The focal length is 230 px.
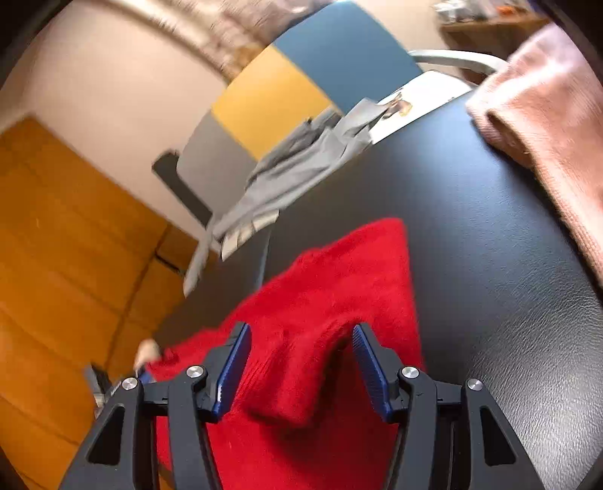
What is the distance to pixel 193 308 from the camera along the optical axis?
54.0 centimetres

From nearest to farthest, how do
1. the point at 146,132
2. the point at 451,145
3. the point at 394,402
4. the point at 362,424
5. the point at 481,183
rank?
1. the point at 394,402
2. the point at 362,424
3. the point at 481,183
4. the point at 451,145
5. the point at 146,132

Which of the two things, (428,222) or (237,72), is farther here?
(237,72)

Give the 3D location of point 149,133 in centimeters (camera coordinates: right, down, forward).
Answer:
(-88.1, -76.1, 97.7)

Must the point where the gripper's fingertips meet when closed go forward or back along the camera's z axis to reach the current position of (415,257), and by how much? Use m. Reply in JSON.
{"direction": "forward", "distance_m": 0.048}

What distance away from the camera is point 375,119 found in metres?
0.524

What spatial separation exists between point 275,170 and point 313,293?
2.125 feet

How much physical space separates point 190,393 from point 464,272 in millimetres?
176

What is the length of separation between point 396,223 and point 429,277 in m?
0.059

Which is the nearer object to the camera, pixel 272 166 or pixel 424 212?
pixel 424 212

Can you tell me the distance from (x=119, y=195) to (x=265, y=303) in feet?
5.357

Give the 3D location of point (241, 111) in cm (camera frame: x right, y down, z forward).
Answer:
(-23.5, -60.4, 74.8)

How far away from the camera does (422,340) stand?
0.453ft

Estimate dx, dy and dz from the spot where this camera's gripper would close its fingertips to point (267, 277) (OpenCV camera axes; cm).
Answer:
(-5.1, -1.7, 21.0)

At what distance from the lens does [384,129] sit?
491 mm

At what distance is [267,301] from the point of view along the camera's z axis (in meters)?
0.236

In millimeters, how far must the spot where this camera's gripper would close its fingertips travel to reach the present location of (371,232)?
113

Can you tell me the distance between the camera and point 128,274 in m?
1.062

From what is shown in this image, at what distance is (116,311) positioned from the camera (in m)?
0.915

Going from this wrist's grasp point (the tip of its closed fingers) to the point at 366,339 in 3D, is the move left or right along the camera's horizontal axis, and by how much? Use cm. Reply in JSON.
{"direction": "right", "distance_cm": 2.8}

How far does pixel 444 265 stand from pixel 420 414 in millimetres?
133

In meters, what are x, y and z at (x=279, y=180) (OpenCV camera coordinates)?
(-0.070, -0.270, 0.716)

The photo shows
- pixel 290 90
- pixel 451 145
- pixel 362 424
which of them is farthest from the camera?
pixel 290 90

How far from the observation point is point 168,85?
0.788 meters

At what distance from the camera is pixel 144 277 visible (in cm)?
113.6

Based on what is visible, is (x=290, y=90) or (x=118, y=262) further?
(x=118, y=262)

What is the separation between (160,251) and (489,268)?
1.568 metres
